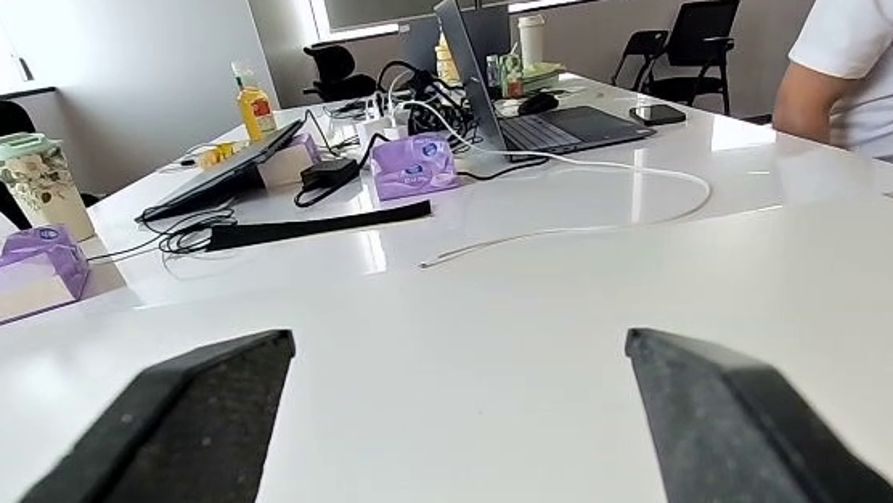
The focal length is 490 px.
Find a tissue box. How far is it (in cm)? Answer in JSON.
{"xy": [39, 273], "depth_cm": 49.5}
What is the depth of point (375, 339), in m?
0.38
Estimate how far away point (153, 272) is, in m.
0.57
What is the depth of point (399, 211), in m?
0.63
